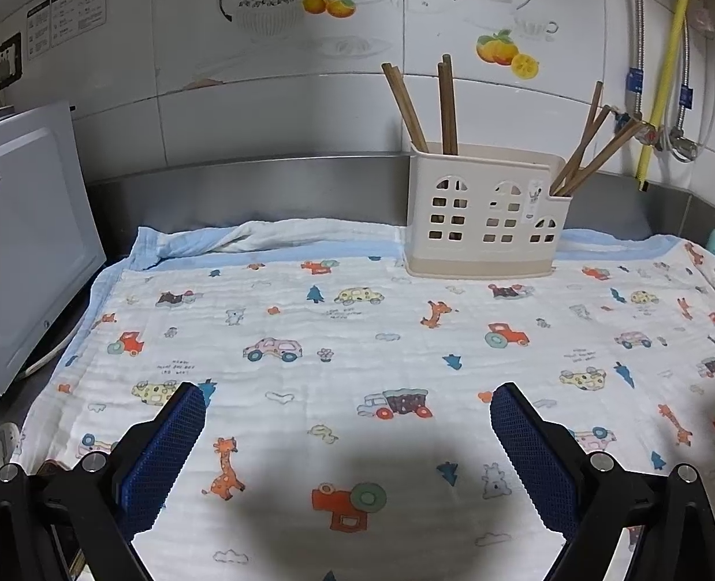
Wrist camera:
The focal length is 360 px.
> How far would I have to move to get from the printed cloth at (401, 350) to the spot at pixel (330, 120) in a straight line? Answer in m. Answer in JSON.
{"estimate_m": 0.305}
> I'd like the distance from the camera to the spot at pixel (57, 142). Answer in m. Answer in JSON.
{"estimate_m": 0.281}
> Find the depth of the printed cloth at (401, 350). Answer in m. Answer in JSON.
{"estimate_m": 0.306}
